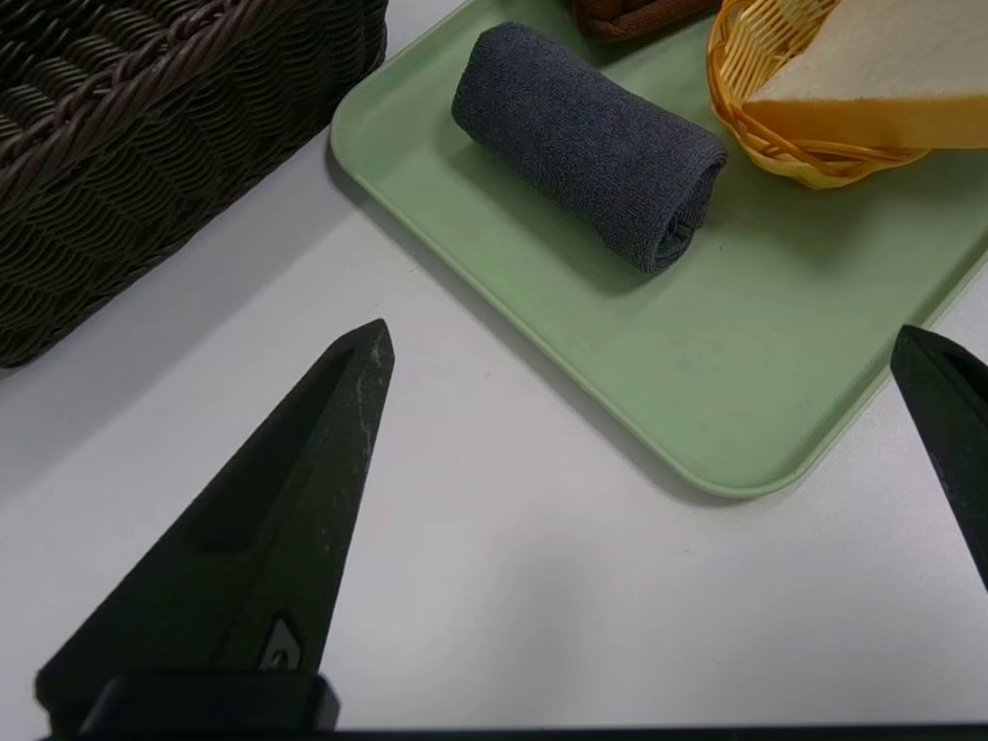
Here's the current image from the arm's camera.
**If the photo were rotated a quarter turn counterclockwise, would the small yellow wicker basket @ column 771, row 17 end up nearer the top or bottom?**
Top

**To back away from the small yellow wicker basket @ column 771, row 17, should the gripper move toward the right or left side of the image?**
Left

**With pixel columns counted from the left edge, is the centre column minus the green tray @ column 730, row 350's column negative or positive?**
Negative

